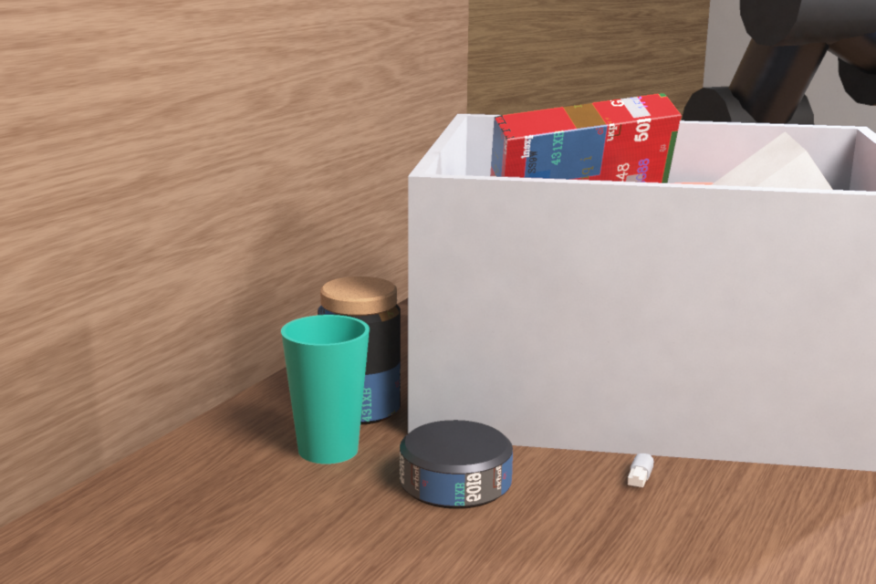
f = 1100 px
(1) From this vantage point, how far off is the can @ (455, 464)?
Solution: 31.2 inches
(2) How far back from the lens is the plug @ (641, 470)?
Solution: 32.9 inches
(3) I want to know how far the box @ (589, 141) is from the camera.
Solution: 36.7 inches
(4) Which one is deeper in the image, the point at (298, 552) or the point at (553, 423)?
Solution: the point at (553, 423)
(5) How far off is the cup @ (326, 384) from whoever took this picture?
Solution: 33.0 inches
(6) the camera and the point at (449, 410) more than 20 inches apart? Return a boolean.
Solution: true
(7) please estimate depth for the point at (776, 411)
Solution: 33.8 inches
